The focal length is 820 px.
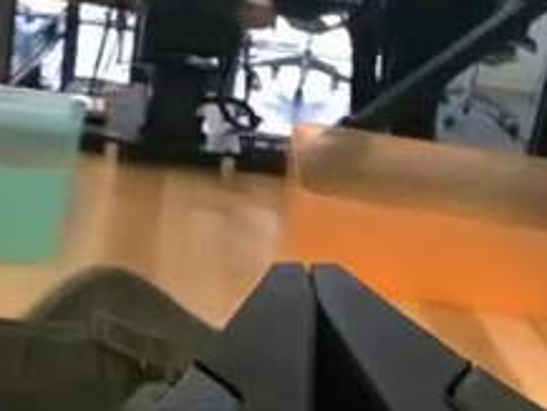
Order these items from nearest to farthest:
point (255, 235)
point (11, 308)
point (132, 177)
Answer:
point (11, 308) → point (255, 235) → point (132, 177)

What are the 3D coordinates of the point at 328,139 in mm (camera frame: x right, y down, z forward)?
(48, -58, 721)

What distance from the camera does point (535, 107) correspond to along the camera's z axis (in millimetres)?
788

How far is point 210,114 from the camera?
81.5 centimetres

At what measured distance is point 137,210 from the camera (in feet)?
2.107

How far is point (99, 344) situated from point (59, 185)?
176 mm

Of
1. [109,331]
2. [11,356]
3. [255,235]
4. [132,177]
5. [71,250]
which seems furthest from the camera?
[132,177]

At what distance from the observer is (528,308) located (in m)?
0.581

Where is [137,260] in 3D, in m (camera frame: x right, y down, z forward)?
(-0.094, 0.038, 0.563)

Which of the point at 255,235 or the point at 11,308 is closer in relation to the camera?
the point at 11,308

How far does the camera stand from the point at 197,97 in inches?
29.50

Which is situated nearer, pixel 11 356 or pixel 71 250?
pixel 11 356

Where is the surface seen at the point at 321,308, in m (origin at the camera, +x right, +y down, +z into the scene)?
(0.005, 0.011, 0.091)

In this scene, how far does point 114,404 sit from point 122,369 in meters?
0.018

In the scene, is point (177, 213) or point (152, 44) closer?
point (177, 213)

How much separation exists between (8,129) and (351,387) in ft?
2.124

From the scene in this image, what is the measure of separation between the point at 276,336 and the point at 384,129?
716mm

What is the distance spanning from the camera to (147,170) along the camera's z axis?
2.398ft

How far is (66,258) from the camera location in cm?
54.8

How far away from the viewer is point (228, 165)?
752 millimetres

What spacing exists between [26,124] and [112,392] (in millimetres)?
387

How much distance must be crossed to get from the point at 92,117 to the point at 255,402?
755 mm

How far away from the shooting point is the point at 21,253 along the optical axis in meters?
0.526
